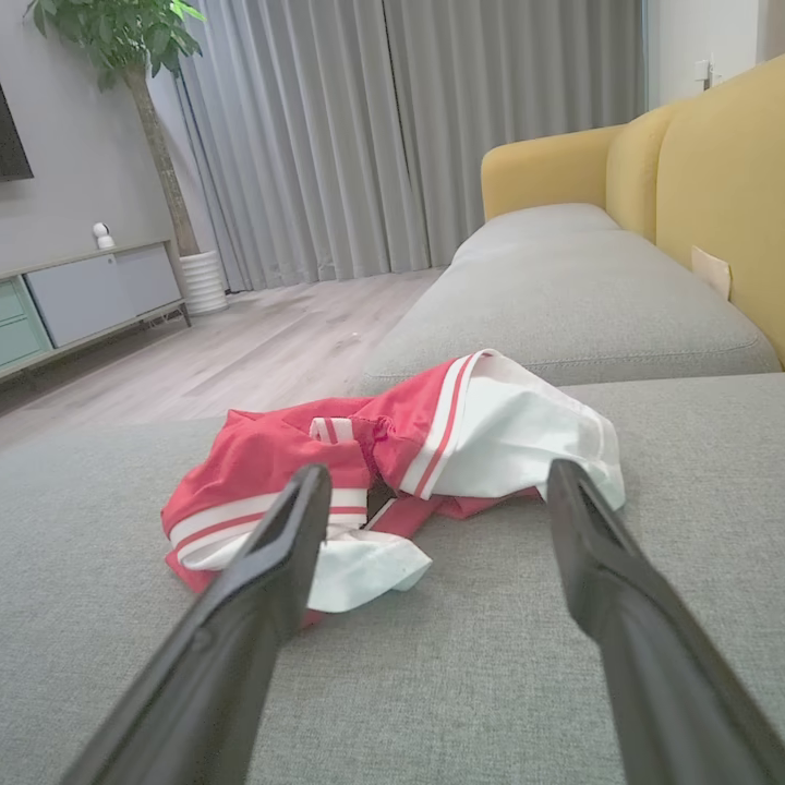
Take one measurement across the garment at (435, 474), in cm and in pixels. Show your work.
Real size ≈ 23.4 cm
Endpoints: (171, 539), (613, 431)
Size in pixels = √((613 - 171)² + (539 - 431)²) = 455 px
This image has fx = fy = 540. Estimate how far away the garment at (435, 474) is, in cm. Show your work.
Distance from the camera = focal length · real size / size in pixels = 540 · 23.4 / 455 = 27.8 cm
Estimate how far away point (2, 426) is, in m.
1.925
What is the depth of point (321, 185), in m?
3.741
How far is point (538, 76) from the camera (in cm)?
324.2
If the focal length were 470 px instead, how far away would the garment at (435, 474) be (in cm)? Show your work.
Distance from the camera = focal length · real size / size in pixels = 470 · 23.4 / 455 = 24.2 cm
